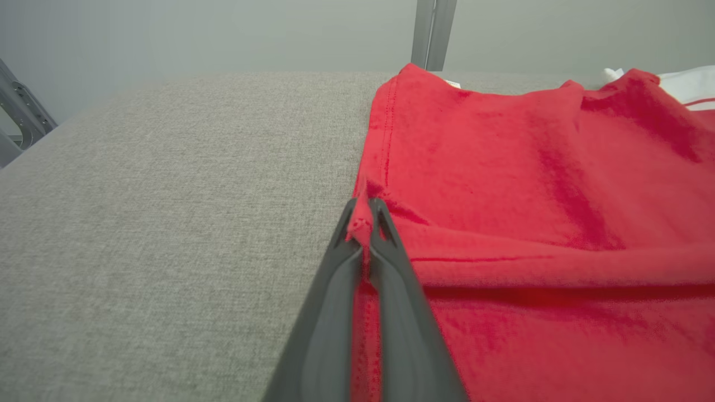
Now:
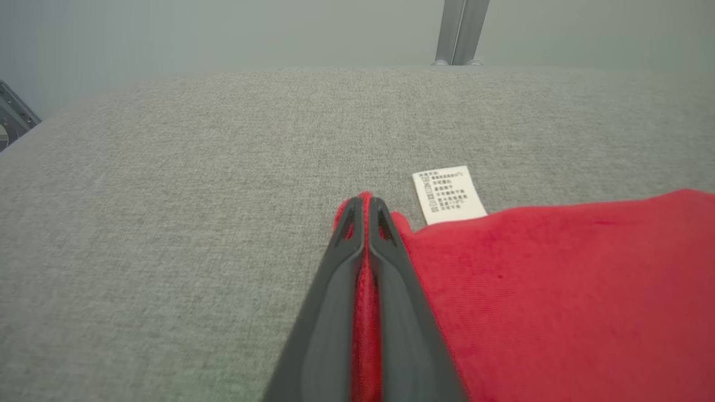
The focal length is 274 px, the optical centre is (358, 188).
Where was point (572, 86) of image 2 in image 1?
[483, 80]
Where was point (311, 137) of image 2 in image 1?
[295, 109]
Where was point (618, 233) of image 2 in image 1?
[475, 154]
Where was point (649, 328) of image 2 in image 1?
[476, 193]
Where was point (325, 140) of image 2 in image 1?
[304, 111]
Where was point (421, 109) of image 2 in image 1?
[372, 94]
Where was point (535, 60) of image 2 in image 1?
[494, 72]
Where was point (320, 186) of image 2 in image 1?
[299, 135]
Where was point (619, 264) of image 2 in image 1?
[469, 167]
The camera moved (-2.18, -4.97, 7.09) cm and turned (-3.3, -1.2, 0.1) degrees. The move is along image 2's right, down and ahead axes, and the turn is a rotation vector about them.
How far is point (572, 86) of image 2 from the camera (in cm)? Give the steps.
In image 1: (483, 80)
Lens distortion: small
Without the rotation = (483, 80) rotated by (3.3, 1.2, -0.1) degrees = (493, 60)
Parallax in x = 493 - 572 = -79 px
Pixels from centre = 493 - 358 = 135 px
Depth = (focal length × move right - pixels from centre × move ahead) / parallax = (274 × (-2.18) - 135 × 7.09) / (-79) = (-597.32 - 957.15) / (-79) = -1554.47 / (-79) = 19.7 cm
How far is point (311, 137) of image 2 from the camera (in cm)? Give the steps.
In image 1: (295, 109)
Lens distortion: small
Without the rotation = (295, 109) rotated by (3.3, 1.2, -0.1) degrees = (300, 92)
Parallax in y = 92 - 137 = -45 px
Pixels from centre = 92 - 188 = -96 px
Depth = (focal length × move down - pixels from centre × move ahead) / parallax = (274 × (-4.97) - (-96) × 7.09) / (-45) = (-1361.78 - (-680.64)) / (-45) = -681.14 / (-45) = 15.1 cm
